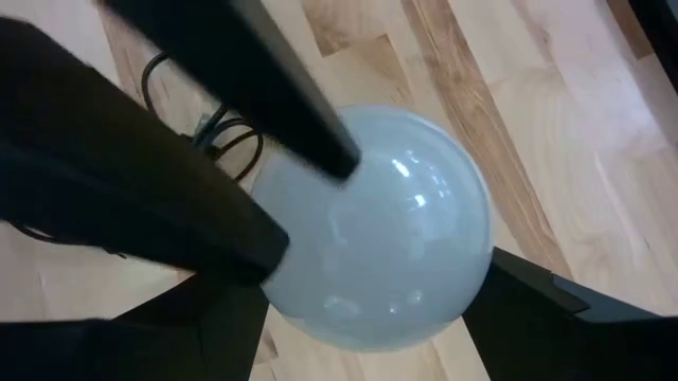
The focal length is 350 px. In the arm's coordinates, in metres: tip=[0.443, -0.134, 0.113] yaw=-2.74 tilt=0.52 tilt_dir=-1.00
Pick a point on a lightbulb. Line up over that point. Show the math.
Lightbulb: pixel (375, 280)
Spot straight below the gripper: (370, 247)
Error right in the image ~ 0.000 m
Error up in the image ~ -0.007 m
Image right, in the arm's axes = (cos(yaw), sin(yaw)) = (cos(-2.74), sin(-2.74)) = (-0.920, -0.391)
Image up, in the arm's axes = (-sin(yaw), cos(yaw)) = (0.391, -0.920)
Move = error right * image right + error up * image up = 0.000 * (-0.920, -0.391) + (-0.007) * (0.391, -0.920) = (-0.003, 0.006) m
New position = tip + move = (0.443, -0.134) + (-0.003, 0.006) = (0.440, -0.128) m
Length of the move = sqrt((-0.003)**2 + 0.006**2) = 0.007 m
Lined up to begin with (within 0.02 m)? 0.007 < 0.02, so yes
